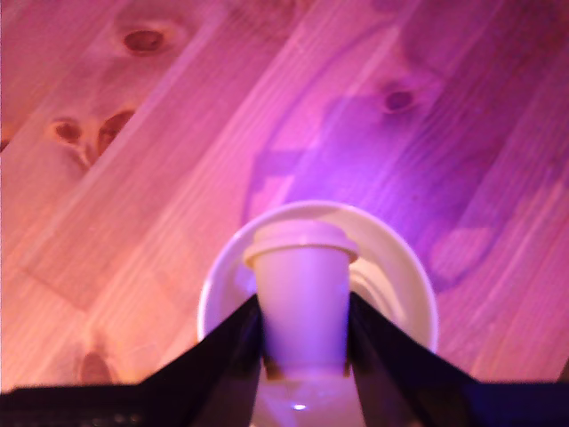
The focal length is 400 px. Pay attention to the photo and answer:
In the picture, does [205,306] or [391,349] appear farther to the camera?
[205,306]

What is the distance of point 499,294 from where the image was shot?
0.220 metres

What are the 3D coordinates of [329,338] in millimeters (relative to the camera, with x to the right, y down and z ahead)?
(13, 34, 111)

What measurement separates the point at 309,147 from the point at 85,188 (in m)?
0.126

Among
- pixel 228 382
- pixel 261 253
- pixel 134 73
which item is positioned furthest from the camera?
pixel 134 73

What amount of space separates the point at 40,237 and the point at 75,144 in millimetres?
54

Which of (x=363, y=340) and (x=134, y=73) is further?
(x=134, y=73)

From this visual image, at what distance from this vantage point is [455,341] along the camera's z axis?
21.5cm

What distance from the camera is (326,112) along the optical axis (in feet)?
0.768

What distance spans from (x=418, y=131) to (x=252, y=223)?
136 mm

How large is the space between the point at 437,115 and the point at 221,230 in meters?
0.141

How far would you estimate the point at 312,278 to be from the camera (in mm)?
113

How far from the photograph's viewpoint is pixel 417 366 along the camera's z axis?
0.278 feet

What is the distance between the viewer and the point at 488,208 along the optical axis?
0.228 meters

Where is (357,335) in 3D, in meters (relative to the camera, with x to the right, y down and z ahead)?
(0.020, 0.032, 0.107)

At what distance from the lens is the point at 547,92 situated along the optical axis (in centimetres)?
24.0

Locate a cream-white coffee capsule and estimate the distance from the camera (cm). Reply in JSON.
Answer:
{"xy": [303, 294], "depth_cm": 11.2}

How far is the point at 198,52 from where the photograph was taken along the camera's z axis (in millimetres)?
238
